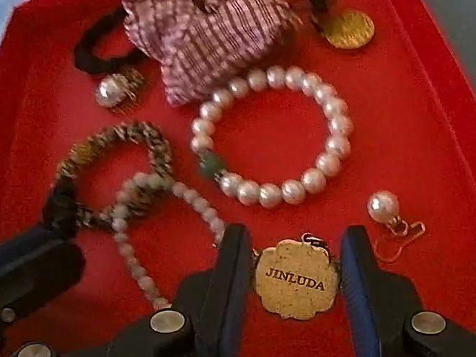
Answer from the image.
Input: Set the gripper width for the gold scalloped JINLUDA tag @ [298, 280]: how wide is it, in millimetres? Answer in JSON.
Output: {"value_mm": 22}
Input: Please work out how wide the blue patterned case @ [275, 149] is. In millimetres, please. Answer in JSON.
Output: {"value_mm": null}
